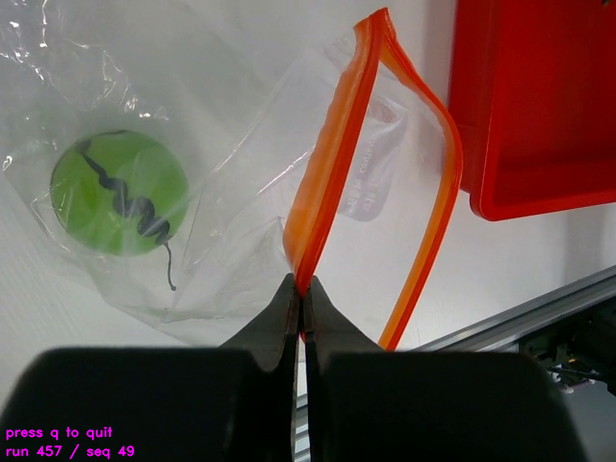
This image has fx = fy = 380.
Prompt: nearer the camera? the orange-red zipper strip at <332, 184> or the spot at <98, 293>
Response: The nearer one is the orange-red zipper strip at <332, 184>.

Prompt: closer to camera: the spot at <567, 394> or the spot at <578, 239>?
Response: Pretty sure it's the spot at <578, 239>.

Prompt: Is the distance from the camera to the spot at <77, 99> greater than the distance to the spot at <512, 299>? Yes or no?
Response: no

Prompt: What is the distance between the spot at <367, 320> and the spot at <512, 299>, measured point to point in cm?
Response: Roughly 19.9 cm in a straight line.

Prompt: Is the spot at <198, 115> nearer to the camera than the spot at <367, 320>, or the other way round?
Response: The spot at <198, 115> is the nearer one.

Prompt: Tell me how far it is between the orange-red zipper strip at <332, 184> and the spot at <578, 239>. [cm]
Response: Just about 46.2 cm.

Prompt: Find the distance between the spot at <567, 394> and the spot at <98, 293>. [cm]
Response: Around 64.9 cm.

